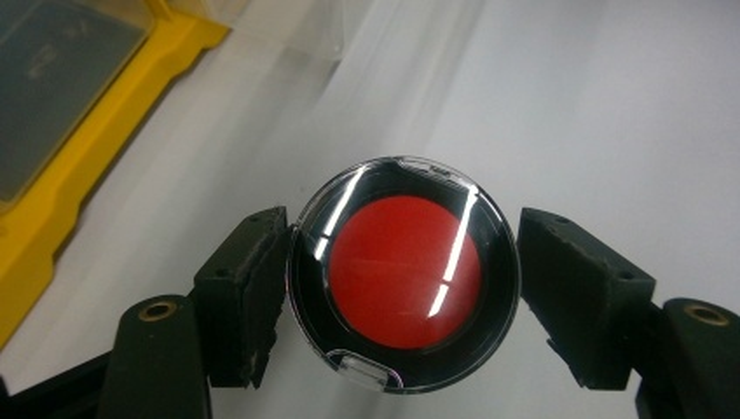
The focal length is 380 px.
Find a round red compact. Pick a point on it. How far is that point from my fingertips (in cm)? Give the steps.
Where the fingertips would meet: at (402, 234), depth ≈ 11.4 cm
Round red compact: at (404, 264), depth ≈ 8.7 cm
Forward = object depth - fingertip depth = 8.7 - 11.4 = -2.7 cm
Right of the fingertips ≈ -0.2 cm
Down from the fingertips ≈ 0.5 cm
Straight-line distance = √(forward² + right² + down²) = √((-2.7)² + (-0.2)² + 0.5²) = 2.8 cm
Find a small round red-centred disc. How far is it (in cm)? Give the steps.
Position in the image: (404, 287)
Edges: (328, 272), (480, 272)
Size in the image = 480 - 328 = 152 px
Actual size ≈ 3.5 cm
Distance from the camera = focal length · actual size / size in the image = 380 · 3.5 / 152 = 8.8 cm
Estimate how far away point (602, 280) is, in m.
0.067
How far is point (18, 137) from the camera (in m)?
0.150
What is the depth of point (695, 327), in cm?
5.8
